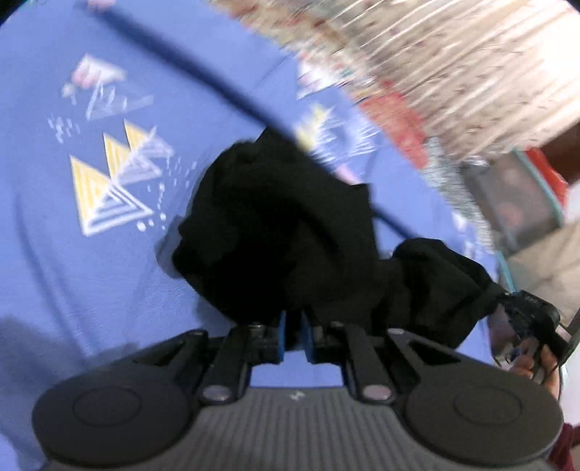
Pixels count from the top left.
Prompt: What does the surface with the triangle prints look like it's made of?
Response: Soft woven fabric

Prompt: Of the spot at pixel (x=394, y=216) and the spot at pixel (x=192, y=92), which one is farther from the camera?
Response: the spot at pixel (x=394, y=216)

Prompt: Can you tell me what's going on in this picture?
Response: A dark piece of cloth lies bunched up on a printed blue fabric surface, with a black gripper in the foreground and another gripping device with a hand at the right.

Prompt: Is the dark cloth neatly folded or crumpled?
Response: It is crumpled.

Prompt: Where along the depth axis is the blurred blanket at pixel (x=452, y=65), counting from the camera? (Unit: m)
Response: 0.840 m

